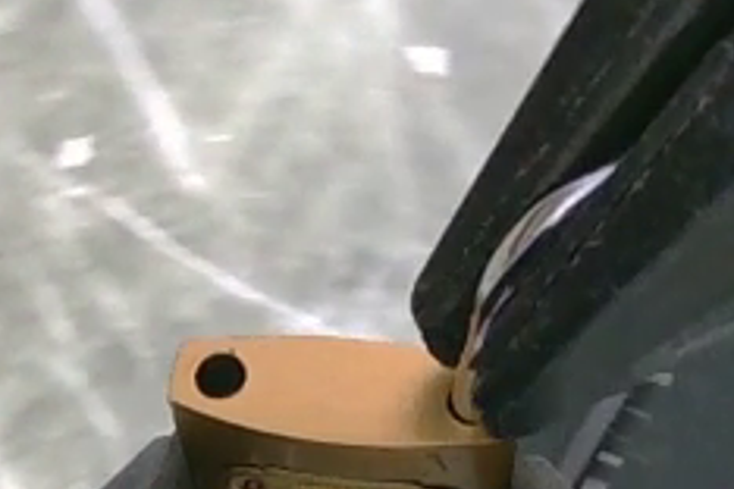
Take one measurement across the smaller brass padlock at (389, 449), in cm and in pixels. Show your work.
Physical size ≈ 3.6 cm
Edges: (186, 449), (512, 449)
Size in the image = 512 − 186 = 326 px
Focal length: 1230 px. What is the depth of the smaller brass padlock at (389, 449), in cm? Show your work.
Distance = focal length × physical size / size in the image = 1230 × 3.6 / 326 = 13.6 cm
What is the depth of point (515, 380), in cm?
11.1
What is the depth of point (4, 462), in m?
0.304
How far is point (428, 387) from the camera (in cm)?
13.0
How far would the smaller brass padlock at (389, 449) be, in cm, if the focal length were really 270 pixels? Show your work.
Distance = focal length × physical size / size in the image = 270 × 3.6 / 326 = 3.0 cm
